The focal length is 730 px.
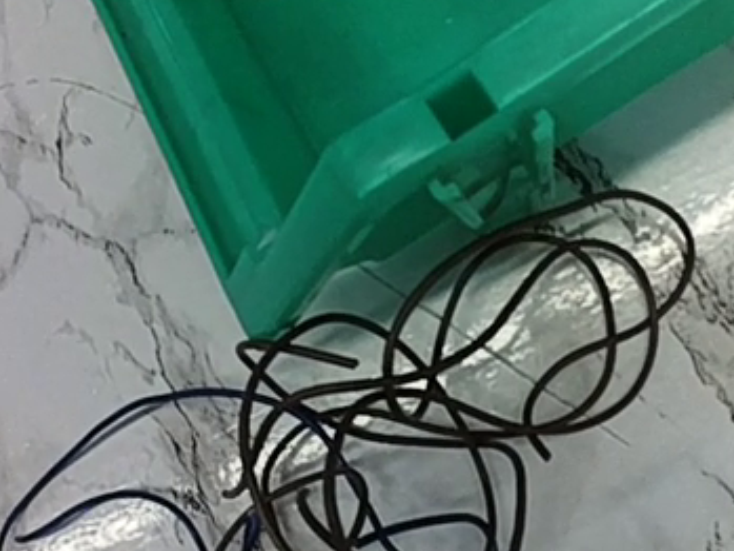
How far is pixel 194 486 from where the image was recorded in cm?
17.5

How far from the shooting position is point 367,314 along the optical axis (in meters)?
0.167

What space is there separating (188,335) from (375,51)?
84 mm

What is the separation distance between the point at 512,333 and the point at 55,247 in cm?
12.7

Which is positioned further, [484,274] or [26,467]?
[26,467]

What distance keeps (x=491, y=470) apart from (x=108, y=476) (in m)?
0.100

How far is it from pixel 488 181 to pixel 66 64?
0.510ft

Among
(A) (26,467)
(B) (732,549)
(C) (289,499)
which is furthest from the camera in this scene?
(A) (26,467)

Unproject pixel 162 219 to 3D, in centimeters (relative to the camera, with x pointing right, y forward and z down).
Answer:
(-5.3, 18.5, -1.4)

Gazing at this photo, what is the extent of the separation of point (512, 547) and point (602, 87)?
0.101 metres

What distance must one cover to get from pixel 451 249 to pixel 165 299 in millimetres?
74

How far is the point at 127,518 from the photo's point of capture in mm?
179

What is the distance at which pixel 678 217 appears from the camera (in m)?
0.150

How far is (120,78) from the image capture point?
0.635 ft

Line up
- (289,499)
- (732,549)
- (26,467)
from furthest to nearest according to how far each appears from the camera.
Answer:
(26,467) → (289,499) → (732,549)

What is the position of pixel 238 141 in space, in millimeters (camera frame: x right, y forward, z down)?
(-24, 132, -25)

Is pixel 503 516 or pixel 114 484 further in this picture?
pixel 114 484

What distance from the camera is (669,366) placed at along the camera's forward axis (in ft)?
0.486

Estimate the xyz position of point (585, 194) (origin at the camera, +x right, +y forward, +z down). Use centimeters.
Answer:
(4.9, 15.7, -1.8)

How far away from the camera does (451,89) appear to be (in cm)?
8.6

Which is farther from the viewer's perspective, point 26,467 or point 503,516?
point 26,467

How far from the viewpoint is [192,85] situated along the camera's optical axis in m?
0.135

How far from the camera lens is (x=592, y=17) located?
0.082 meters
